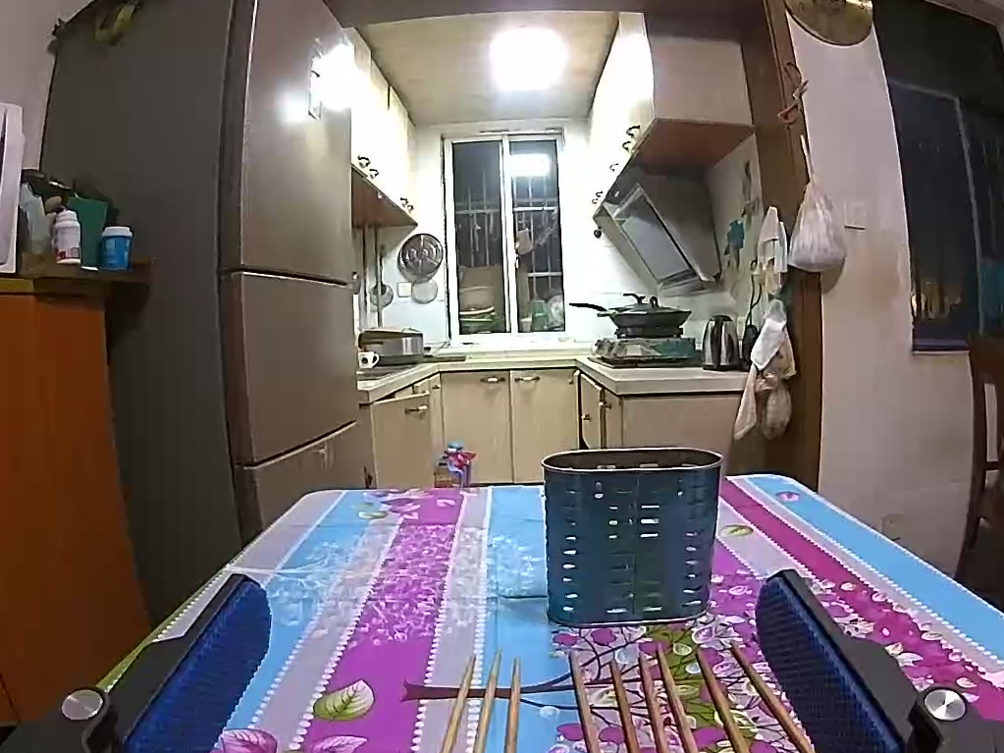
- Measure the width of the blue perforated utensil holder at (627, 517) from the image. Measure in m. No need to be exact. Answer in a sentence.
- The real-world width of the blue perforated utensil holder at (627, 517) is close to 0.14 m.
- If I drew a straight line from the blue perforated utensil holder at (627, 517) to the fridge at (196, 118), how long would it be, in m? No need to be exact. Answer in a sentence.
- Measured in 3D, the distance from the blue perforated utensil holder at (627, 517) to the fridge at (196, 118) is 1.05 m.
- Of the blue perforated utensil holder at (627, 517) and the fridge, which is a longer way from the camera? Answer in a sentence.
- For the blue perforated utensil holder at (627, 517) versus the fridge, the deeper object is the fridge.
